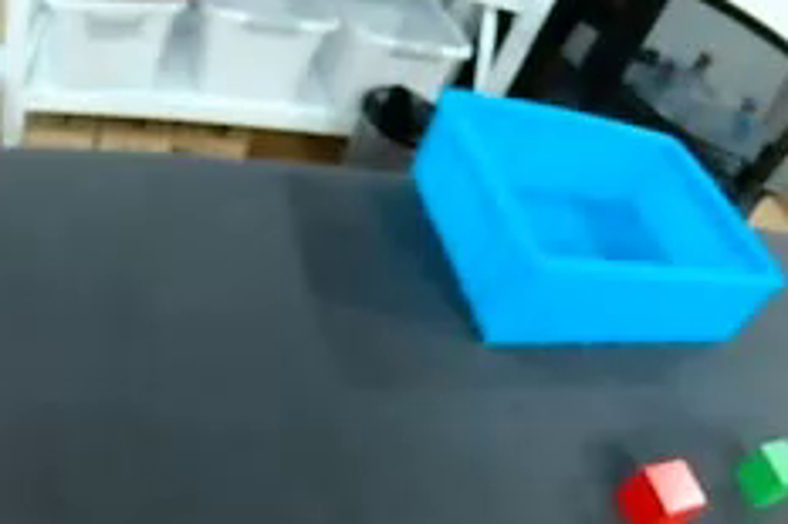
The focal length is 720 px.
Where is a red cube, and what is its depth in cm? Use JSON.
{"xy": [657, 498], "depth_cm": 34.7}
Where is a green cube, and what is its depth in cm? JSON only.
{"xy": [769, 474], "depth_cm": 40.3}
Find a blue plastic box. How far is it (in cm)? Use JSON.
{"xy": [583, 228], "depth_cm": 54.2}
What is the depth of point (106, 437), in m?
0.265
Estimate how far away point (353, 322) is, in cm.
37.4
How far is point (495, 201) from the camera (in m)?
0.390
